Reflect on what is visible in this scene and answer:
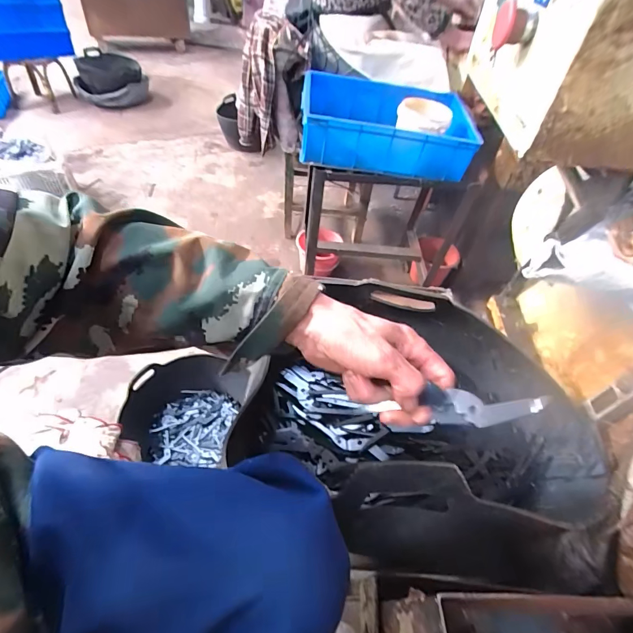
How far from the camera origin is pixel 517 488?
0.47 m

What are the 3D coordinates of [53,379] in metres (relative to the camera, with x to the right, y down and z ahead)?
(-0.963, 0.231, 1.380)

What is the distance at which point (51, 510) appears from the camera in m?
0.27

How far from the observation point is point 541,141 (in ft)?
1.12

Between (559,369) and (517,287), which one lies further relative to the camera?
(517,287)

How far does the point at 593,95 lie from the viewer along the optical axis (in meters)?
0.31

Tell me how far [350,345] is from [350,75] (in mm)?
1315

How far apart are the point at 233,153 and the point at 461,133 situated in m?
1.81

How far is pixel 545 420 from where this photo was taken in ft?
1.66

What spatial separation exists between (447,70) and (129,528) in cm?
160.6

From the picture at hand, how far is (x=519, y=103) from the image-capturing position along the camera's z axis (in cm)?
41.8

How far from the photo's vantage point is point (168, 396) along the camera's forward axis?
3.990 feet

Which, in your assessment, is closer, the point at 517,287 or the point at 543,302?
the point at 543,302

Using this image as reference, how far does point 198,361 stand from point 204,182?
170.6 centimetres

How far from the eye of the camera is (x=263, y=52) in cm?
131.7

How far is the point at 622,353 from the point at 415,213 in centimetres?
134.6

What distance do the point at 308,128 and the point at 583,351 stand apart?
2.963 feet

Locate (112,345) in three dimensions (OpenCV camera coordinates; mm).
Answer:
(-198, 28, 364)

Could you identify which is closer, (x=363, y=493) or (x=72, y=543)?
(x=72, y=543)

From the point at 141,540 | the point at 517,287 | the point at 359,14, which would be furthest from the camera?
the point at 359,14

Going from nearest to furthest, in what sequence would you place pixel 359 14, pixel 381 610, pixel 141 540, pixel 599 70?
pixel 141 540 < pixel 599 70 < pixel 381 610 < pixel 359 14

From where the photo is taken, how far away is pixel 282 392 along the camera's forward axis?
56.6cm

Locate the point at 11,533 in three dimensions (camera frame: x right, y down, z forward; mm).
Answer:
(-214, 152, 264)
